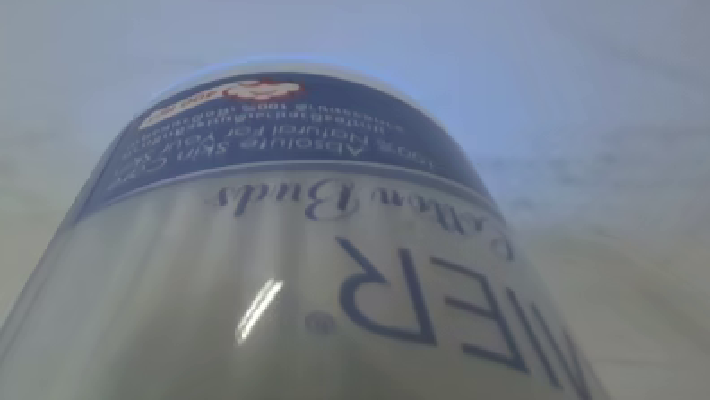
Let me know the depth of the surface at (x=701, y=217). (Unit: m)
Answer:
Roughly 0.221 m
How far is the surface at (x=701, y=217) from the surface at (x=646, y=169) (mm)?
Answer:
Roughly 29 mm
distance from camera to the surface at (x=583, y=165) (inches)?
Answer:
Roughly 8.4 in
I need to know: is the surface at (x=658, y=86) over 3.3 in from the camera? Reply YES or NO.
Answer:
YES
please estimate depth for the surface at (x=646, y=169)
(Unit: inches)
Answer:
Roughly 8.4 in
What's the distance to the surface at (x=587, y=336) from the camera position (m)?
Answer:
Roughly 0.249 m
